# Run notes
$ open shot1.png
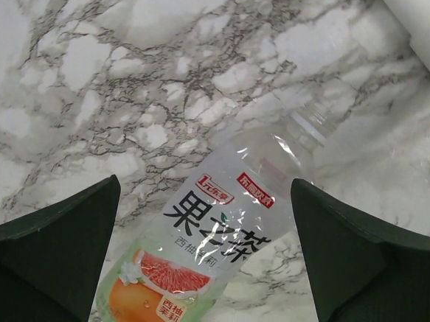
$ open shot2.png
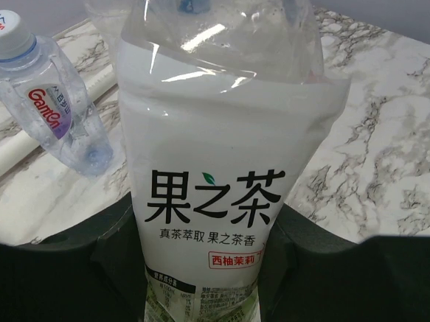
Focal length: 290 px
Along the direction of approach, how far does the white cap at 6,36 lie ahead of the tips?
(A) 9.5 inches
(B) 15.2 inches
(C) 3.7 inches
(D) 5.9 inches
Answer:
(C) 3.7 inches
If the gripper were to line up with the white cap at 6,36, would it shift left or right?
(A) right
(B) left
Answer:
(B) left
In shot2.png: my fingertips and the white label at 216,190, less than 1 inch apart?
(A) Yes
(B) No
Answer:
(B) No
